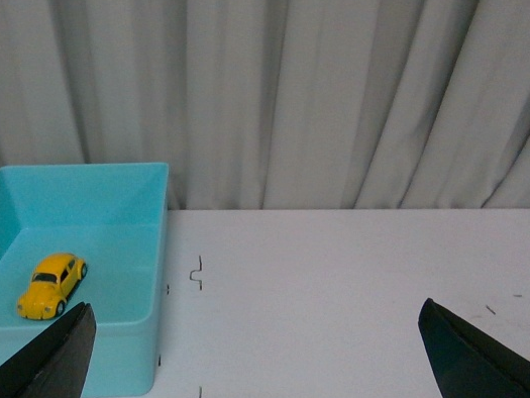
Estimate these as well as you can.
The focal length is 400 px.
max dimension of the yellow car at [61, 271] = 8.5 cm
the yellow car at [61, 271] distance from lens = 45.0 cm
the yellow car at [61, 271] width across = 4.6 cm
